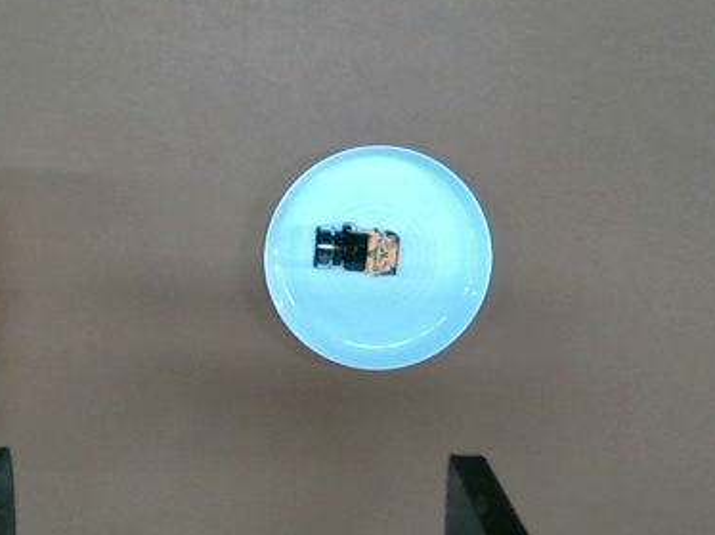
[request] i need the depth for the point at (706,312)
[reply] The depth is 65.9cm.
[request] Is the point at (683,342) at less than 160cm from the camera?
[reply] yes
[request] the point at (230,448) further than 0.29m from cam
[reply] yes
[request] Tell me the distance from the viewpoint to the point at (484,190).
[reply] It's 62.5cm away.
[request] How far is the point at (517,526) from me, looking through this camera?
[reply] It's roughly 12.7cm from the lens.
